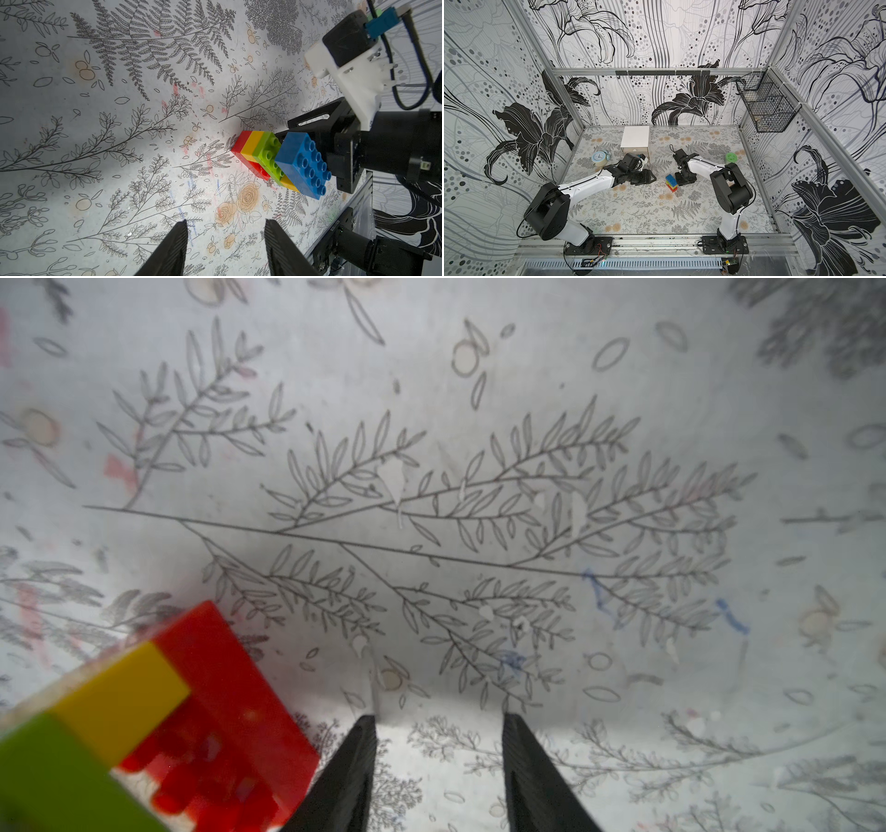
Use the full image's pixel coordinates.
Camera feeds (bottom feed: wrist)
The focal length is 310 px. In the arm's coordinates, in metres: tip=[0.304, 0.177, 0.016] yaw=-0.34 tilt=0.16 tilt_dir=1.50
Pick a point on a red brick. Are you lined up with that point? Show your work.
Red brick: at (217, 710)
Spot straight below the gripper: (441, 718)
Gap right in the image ≈ -0.059 m
Gap up in the image ≈ 0.015 m
Image right, in the arm's axes = (cos(yaw), sin(yaw)) = (cos(-0.34), sin(-0.34)) = (0.943, -0.333)
Image up, in the arm's axes = (-sin(yaw), cos(yaw)) = (0.333, 0.943)
Move = gap right × image right + gap up × image up = -0.059 × (0.943, -0.333) + 0.015 × (0.333, 0.943) = (-0.051, 0.034) m
Target = tip + move = (0.304, 0.177) + (-0.051, 0.034) = (0.253, 0.211) m
Distance to move = √((-0.051)² + 0.034²) = 0.061 m
Lined up (within 0.02 m)? 0.061 ≥ 0.02, so no
